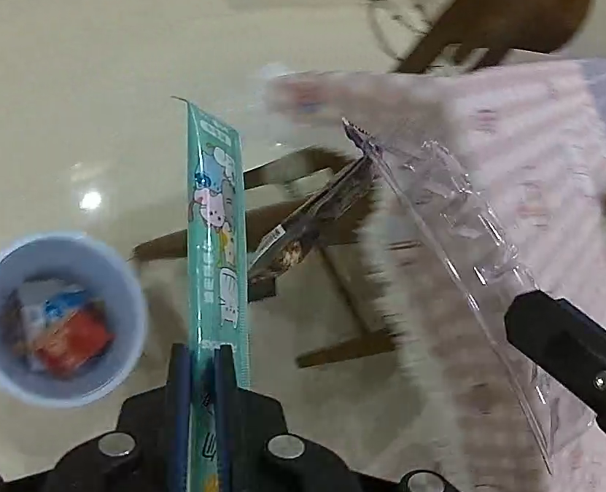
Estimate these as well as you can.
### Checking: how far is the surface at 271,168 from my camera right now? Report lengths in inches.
32.4 in.

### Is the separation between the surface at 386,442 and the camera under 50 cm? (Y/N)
N.

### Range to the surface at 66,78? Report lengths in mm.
841 mm.

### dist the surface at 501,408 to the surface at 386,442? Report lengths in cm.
88.7 cm.

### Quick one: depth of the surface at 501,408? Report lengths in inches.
12.0 in.

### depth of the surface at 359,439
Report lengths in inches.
41.5 in.

